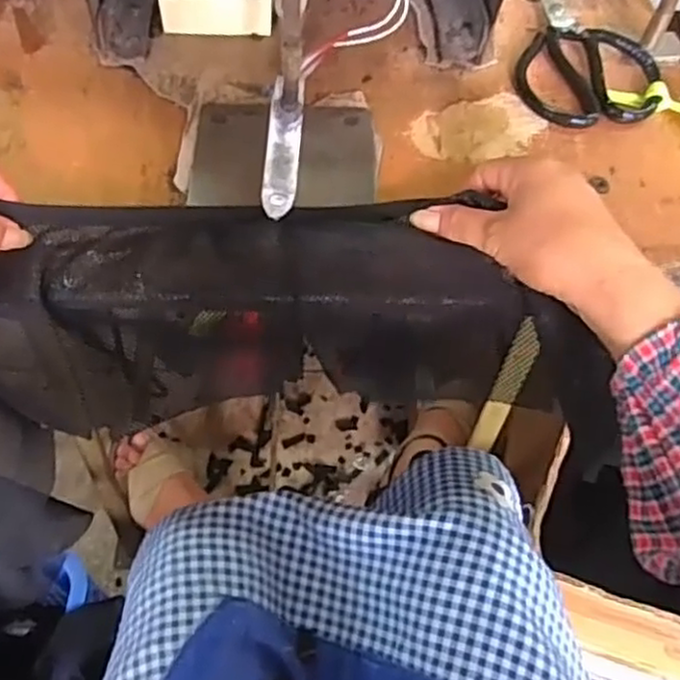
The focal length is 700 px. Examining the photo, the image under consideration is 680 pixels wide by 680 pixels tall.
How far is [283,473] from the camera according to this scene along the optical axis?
1.153 m

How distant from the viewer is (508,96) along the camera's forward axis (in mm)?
534

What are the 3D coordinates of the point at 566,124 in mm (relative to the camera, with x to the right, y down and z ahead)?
(164, -160, 525)

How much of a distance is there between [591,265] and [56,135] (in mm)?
365

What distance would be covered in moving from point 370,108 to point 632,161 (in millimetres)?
187

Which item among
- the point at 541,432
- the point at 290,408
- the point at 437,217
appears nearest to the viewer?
the point at 437,217

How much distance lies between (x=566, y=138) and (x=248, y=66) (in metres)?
0.240

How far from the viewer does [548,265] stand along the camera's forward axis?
377 millimetres

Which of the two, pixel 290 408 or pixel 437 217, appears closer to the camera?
pixel 437 217

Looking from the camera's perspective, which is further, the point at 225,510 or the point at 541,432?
the point at 541,432

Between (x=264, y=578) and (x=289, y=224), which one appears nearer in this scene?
(x=289, y=224)

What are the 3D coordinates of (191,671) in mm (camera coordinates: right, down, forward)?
(-95, 207, 447)

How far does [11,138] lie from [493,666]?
0.472 meters

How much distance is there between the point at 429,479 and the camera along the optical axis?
537mm

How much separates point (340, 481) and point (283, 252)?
2.515 ft

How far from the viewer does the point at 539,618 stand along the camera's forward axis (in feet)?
1.532

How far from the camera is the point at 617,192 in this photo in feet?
1.614

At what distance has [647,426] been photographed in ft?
1.134

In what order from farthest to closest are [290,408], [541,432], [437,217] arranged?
1. [290,408]
2. [541,432]
3. [437,217]

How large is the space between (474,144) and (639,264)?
18.9 centimetres

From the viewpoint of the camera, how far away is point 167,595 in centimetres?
47.1

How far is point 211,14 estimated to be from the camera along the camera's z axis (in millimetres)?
528

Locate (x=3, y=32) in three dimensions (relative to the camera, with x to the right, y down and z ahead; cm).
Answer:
(-27.2, -24.8, 53.5)
